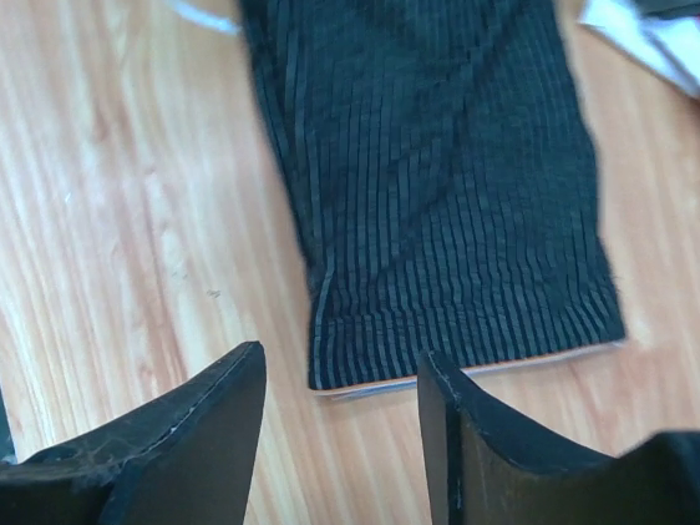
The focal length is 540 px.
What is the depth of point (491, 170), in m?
0.25
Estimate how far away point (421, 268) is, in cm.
24.1
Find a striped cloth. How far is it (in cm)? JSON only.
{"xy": [415, 90], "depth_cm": 25.2}
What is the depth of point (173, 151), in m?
0.23
